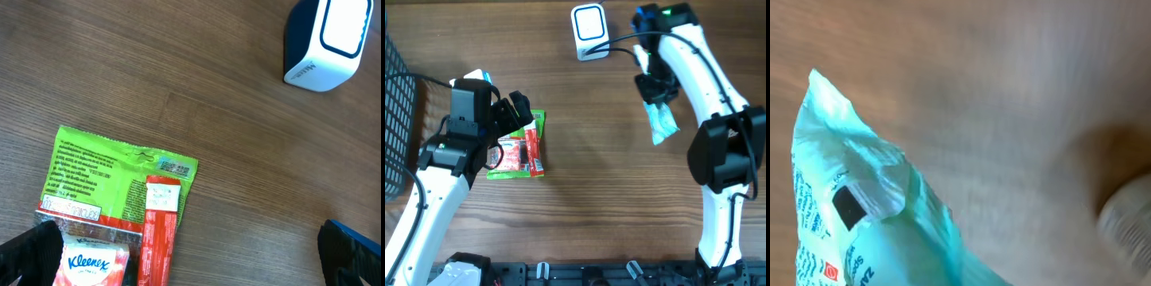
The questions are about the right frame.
Along the camera's viewing axis, the crumpled packet located at <872, 256> is 7.1 cm out.
Along the camera's viewing axis, the spot at <955, 29> is 16.5 cm out.
Along the camera's viewing axis, the spot at <1147, 123> is 22.7 cm out.
Along the camera's viewing axis, the spot at <787, 121> is 16.5 cm out.
Along the camera's viewing axis, the spot at <1069, 60> is 19.0 cm out.
